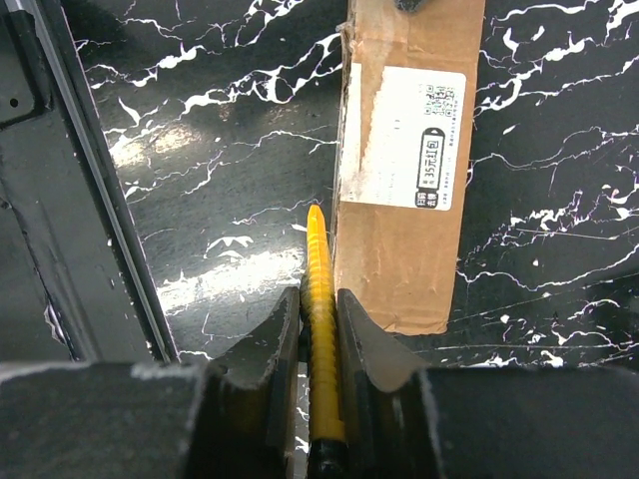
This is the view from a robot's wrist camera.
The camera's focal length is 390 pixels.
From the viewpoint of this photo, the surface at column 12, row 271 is 11.8 inches away.
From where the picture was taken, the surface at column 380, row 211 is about 8.7 inches away.
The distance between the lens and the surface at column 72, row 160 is 11.5 inches.
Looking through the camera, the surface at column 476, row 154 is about 11.3 inches away.
